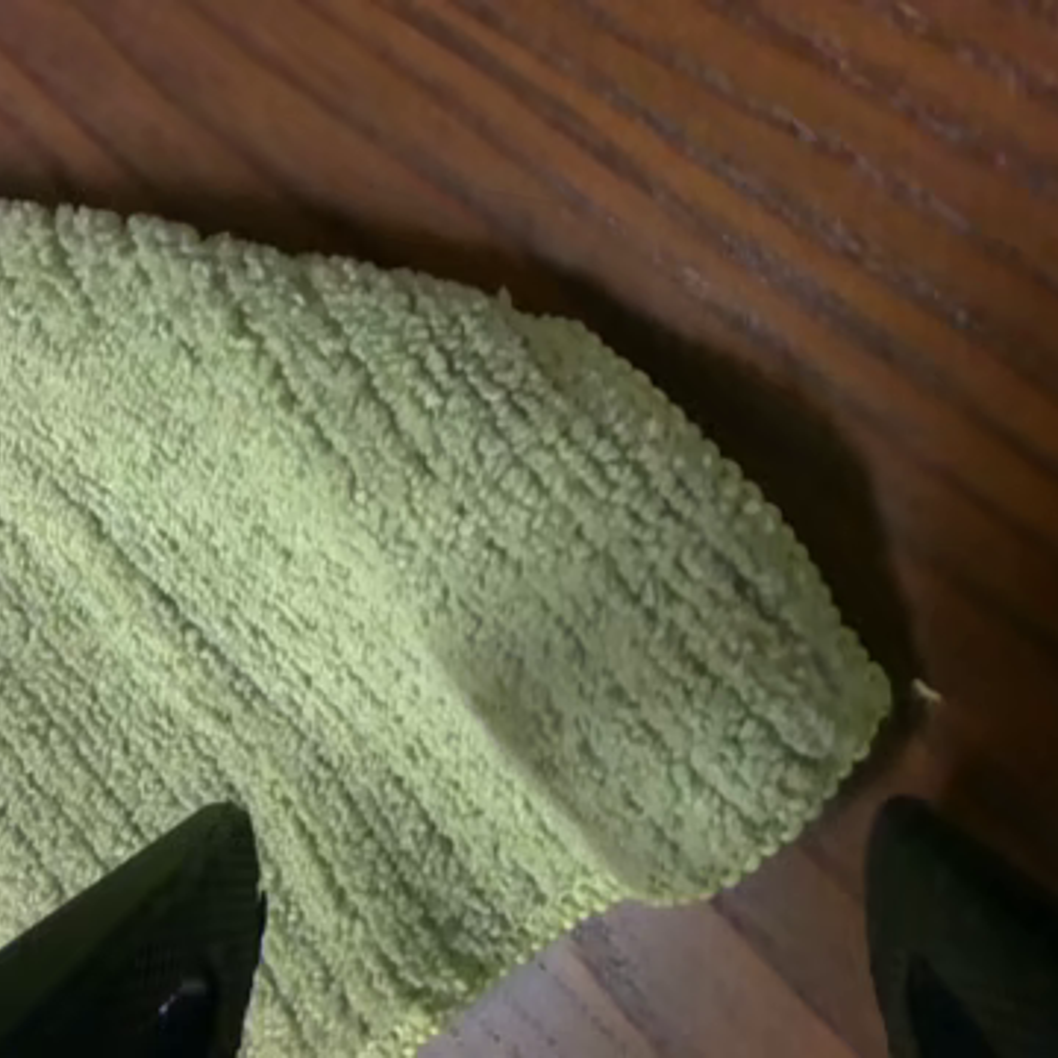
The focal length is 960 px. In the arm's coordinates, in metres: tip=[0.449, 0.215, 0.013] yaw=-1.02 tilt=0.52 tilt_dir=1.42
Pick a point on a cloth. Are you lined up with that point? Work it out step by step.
Cloth: pixel (142, 518)
Going straight down, the gripper lands at: (579, 841)
Gap right in the picture: about -0.064 m
Gap up in the picture: about 0.033 m
Picture right, in the arm's axes = (cos(yaw), sin(yaw)) = (cos(-1.02), sin(-1.02)) = (0.523, -0.852)
Picture up, in the arm's axes = (-sin(yaw), cos(yaw)) = (0.852, 0.523)
Move = gap right * picture right + gap up * picture up = -0.064 * (0.523, -0.852) + 0.033 * (0.852, 0.523) = (-0.005, 0.072) m
Goal = tip + move = (0.449, 0.215) + (-0.005, 0.072) = (0.444, 0.287) m
Length of the move = sqrt((-0.005)^2 + 0.072^2) = 0.072 m
Lined up (within 0.02 m)? 0.072 >= 0.02, so no
